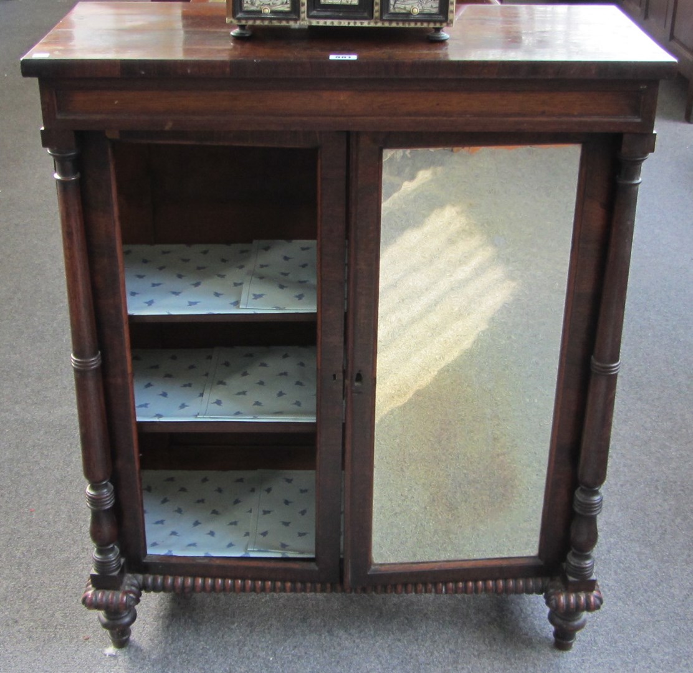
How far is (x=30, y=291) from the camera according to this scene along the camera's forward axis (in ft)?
8.95

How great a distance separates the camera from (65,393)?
2316 mm

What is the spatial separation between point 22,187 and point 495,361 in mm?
2336

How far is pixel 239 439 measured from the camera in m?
1.87

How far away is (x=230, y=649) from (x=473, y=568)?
17.0 inches

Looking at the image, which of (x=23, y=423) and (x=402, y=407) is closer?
(x=402, y=407)

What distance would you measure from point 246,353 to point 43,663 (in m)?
0.61

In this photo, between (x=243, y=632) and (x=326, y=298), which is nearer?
(x=326, y=298)

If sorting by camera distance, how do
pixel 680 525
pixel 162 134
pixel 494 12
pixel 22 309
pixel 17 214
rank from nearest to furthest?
pixel 162 134 → pixel 494 12 → pixel 680 525 → pixel 22 309 → pixel 17 214

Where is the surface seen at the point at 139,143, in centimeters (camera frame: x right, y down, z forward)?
(-28, -26, 135)

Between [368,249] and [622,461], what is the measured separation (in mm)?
1010

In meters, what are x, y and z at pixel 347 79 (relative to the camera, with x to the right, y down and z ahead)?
(0.00, -0.33, 1.25)

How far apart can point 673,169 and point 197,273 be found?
2.33 metres

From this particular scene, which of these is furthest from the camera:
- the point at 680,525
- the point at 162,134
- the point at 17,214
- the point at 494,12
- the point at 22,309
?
the point at 17,214

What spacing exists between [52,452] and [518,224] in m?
1.21

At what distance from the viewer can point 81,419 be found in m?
1.47

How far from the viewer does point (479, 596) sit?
1.77 m

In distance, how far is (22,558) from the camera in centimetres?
184

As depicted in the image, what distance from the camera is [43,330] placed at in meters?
2.56

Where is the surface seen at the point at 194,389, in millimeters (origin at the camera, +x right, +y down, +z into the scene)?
(-248, 87, 1609)

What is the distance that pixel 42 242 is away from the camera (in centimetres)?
297

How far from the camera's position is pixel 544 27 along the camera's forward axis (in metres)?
1.43

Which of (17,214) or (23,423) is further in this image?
(17,214)
